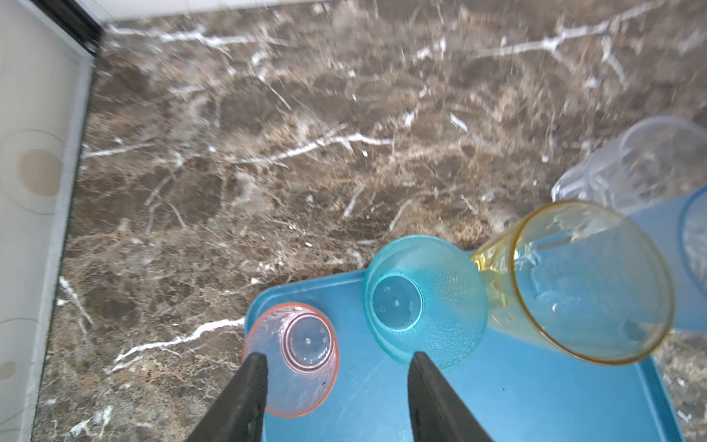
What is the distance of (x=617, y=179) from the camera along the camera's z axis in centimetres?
25.2

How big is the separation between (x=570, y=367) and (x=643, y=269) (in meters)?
0.16

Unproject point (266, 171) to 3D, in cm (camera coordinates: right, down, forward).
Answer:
(-10.6, -5.6, 32.3)

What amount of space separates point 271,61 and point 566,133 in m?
0.37

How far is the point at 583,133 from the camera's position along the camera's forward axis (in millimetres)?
336

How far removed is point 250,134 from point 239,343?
228 mm

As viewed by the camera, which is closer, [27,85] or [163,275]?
[163,275]

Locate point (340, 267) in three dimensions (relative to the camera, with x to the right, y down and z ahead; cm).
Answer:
(-1.5, 4.7, 30.1)

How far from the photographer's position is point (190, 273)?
0.976ft

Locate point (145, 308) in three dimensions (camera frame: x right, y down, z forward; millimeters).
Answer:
(-231, 90, 290)

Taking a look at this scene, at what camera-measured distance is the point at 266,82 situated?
1.141 feet

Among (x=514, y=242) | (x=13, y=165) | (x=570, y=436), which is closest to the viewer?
(x=514, y=242)

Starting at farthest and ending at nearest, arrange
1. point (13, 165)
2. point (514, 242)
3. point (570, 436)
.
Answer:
1. point (13, 165)
2. point (570, 436)
3. point (514, 242)

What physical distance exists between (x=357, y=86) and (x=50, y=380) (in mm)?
462

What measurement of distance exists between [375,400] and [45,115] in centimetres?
53.5

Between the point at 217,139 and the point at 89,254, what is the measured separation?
193 mm

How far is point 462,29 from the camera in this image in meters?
0.37

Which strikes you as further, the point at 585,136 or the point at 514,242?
the point at 585,136

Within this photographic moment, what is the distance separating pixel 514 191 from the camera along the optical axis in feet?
1.05

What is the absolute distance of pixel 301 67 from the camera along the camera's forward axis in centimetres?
35.3

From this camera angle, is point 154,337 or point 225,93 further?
point 225,93

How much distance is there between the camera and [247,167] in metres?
0.32

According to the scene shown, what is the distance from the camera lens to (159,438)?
26.5 centimetres
